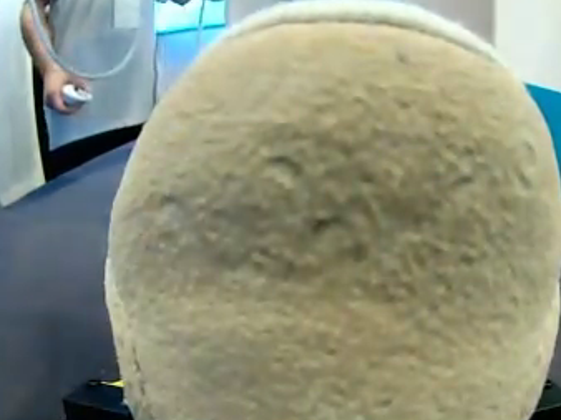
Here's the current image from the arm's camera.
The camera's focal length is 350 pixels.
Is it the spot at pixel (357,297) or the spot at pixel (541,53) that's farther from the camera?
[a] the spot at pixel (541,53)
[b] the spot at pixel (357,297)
[a]
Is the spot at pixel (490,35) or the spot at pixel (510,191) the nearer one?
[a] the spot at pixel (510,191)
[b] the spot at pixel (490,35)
[a]
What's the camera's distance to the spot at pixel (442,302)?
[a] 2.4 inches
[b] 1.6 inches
[b]
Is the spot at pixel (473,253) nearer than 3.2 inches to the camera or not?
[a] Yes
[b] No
[a]
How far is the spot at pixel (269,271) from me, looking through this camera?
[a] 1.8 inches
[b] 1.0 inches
[a]
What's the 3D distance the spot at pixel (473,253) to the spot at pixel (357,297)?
0.7 inches
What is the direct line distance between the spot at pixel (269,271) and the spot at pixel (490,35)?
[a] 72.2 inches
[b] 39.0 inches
[a]
